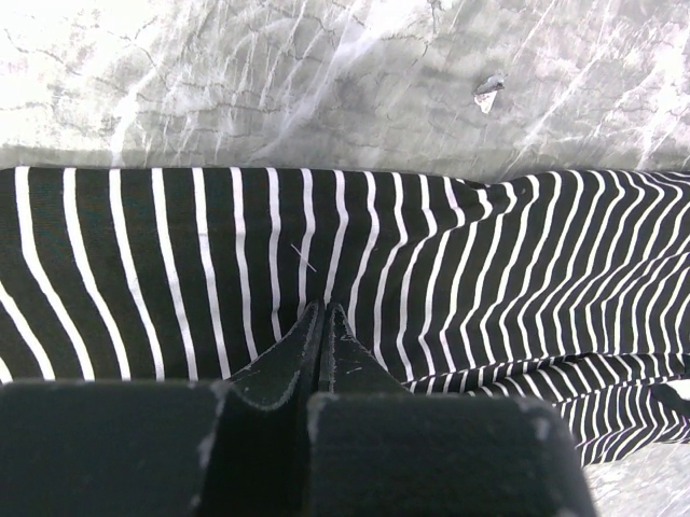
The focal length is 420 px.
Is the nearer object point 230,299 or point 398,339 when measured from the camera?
point 230,299

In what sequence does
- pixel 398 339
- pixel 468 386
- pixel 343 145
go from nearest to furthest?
pixel 343 145, pixel 398 339, pixel 468 386

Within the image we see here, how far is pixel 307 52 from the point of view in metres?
0.117

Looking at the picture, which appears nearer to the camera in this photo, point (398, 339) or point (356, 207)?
point (356, 207)

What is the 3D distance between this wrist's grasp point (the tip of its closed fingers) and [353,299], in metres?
0.011

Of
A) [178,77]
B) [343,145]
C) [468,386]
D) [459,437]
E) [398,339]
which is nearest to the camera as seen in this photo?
[459,437]

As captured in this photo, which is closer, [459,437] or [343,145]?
[459,437]

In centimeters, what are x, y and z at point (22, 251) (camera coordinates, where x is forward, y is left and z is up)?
(10.9, 8.4, 0.3)

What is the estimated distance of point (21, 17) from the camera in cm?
9.3

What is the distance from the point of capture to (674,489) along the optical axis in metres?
0.369

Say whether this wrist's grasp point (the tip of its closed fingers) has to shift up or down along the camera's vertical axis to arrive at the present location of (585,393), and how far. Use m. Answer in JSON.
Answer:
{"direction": "down", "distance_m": 0.050}

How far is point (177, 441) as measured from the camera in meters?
0.031

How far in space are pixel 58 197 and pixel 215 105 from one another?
47mm

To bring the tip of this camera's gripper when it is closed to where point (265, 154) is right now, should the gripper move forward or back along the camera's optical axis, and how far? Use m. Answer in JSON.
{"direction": "back", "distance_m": 0.025}

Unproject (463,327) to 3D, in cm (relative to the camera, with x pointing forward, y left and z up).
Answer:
(18.0, -5.1, -2.8)

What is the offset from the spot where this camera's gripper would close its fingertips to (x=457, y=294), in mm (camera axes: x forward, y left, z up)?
(22, -52, 4)

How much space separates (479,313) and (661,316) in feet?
0.368

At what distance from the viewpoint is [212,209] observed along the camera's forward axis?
4.77 inches

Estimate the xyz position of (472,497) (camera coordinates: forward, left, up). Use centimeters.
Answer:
(2.9, -0.9, -1.6)

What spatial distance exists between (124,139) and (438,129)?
96 millimetres

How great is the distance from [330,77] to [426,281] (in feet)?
0.271

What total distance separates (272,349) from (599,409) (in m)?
0.211

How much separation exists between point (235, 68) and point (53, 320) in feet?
0.289

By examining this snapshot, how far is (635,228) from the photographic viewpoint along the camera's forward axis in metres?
0.185

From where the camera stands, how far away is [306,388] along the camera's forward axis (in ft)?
0.253

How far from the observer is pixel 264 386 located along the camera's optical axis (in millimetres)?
76

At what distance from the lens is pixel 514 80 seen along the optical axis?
0.144 metres
